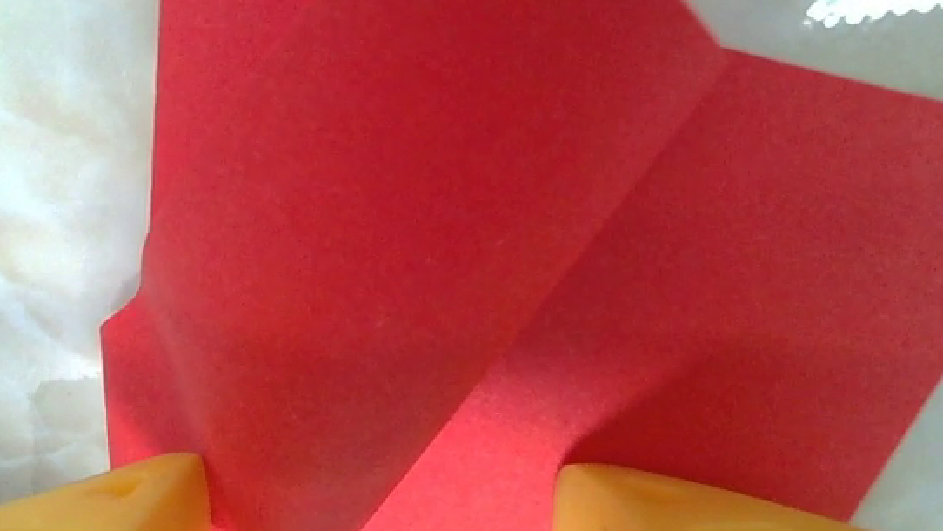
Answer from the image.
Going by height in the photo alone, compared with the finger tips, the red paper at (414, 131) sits higher.
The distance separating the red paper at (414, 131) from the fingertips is 4.9cm.
